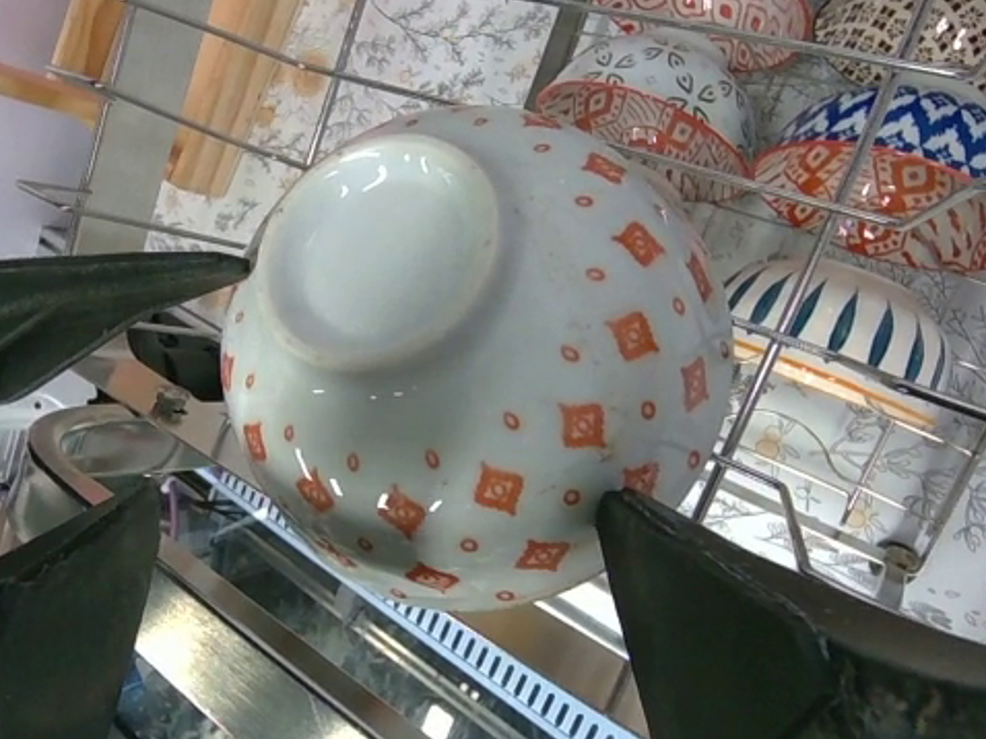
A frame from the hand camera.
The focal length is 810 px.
Could you tell me how far to the left or right the dish rack located at 956,506 is from the fingers (centimetres)? Round it.
Answer: right: 31
Give me the fingertip distance to the flower bowl located at 479,341. Report lengths in centimetres. Round it.
Answer: 3
how far till the fingertips are even with the dish rack located at 956,506
Report lengths in centimetres. Round it.
Answer: 13
